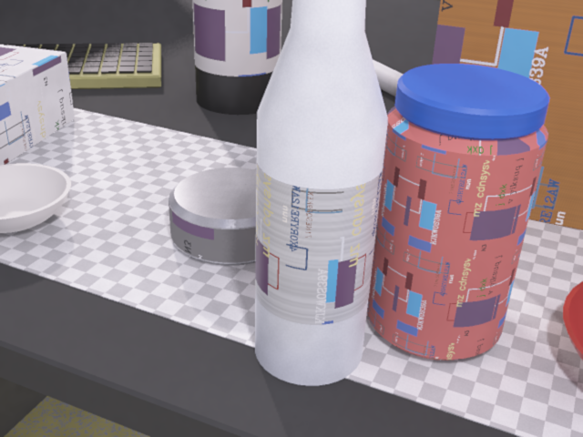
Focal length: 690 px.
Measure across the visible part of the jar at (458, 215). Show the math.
True size ≈ 15.7 cm
Opposite edges: (443, 359), (474, 65)
Size in pixels = √((474 - 443)² + (359 - 65)²) = 296 px
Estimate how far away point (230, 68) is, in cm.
66.9
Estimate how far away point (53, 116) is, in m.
0.629
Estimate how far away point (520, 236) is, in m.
0.349
